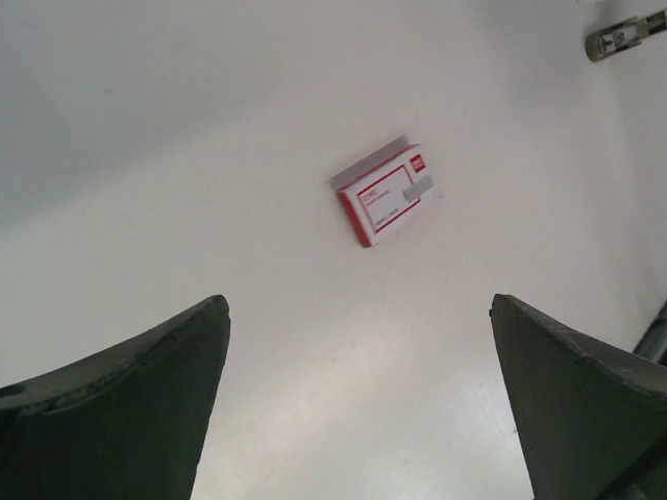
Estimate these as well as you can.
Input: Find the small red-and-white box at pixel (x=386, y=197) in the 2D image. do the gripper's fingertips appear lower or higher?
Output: lower
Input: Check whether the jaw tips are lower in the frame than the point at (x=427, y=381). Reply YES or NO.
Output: NO
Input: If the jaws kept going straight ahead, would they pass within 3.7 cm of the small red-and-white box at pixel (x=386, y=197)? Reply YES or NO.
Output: NO
